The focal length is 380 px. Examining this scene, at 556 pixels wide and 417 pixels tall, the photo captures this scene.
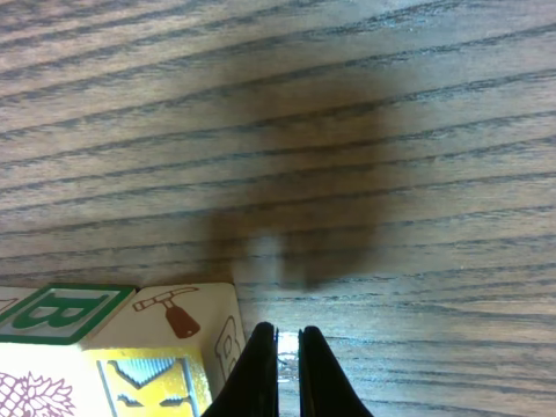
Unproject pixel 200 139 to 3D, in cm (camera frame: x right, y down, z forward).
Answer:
(-2.1, -1.9, 10.3)

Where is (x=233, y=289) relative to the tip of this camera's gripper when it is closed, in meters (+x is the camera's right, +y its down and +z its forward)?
(-0.019, -0.010, 0.018)

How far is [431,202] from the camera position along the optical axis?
0.322 ft

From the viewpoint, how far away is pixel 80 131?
107 millimetres

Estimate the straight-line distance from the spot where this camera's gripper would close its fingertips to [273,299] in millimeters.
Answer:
21

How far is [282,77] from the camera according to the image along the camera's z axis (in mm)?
95

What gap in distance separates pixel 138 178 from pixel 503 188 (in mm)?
99

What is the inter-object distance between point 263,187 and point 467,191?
0.054m

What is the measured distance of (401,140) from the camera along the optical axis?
0.095 metres

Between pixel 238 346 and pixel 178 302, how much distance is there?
0.022m

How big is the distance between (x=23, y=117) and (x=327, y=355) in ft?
0.338

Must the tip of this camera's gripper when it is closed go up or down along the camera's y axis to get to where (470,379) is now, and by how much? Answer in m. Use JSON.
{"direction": "down", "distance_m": 0.018}

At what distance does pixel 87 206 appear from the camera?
11.3 centimetres

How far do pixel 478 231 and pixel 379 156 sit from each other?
3.4cm

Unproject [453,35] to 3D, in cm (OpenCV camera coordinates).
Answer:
(4.2, -4.1, 8.7)

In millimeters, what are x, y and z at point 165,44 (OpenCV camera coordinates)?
(-29, -42, 97)

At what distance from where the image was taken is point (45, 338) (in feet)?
0.312

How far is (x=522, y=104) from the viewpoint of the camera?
0.290 feet

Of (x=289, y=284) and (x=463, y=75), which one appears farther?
(x=289, y=284)

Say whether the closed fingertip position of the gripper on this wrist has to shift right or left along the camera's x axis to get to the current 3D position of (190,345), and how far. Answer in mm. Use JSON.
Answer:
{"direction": "left", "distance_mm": 26}

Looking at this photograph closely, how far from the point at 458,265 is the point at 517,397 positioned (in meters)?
0.049

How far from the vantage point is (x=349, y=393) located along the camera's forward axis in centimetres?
6.2

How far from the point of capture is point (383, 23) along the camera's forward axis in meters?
0.088
